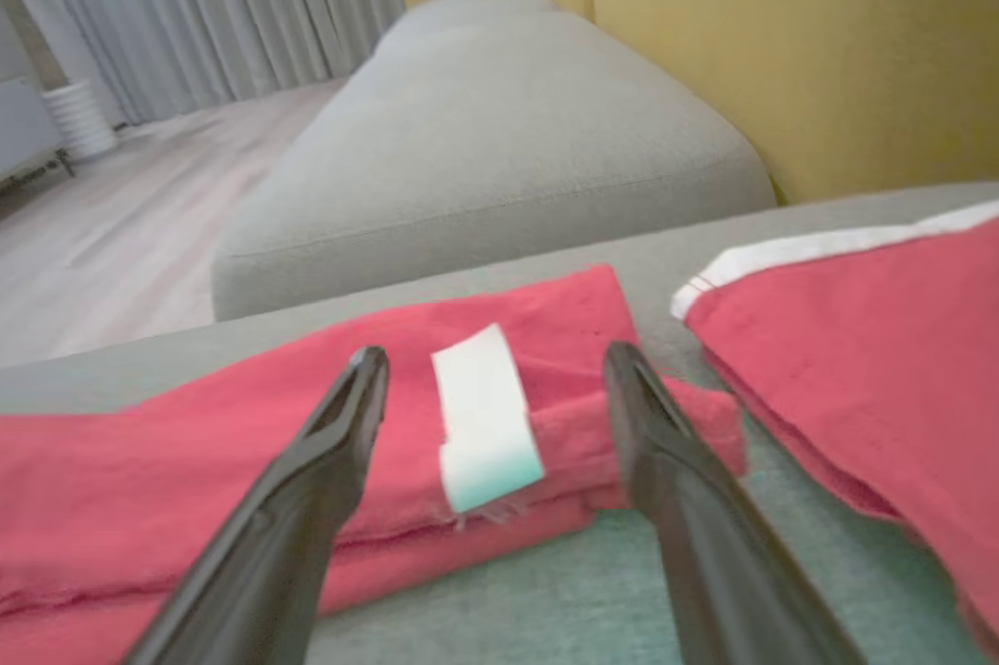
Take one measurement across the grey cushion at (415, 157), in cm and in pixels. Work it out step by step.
Actual size ≈ 48.7 cm
Edge pixels: (253, 191), (698, 99)
Size in the image = sqrt((698 - 253)^2 + (191 - 99)^2) = 454 px
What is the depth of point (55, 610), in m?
0.15
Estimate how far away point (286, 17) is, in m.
3.07
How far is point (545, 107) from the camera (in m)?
0.57
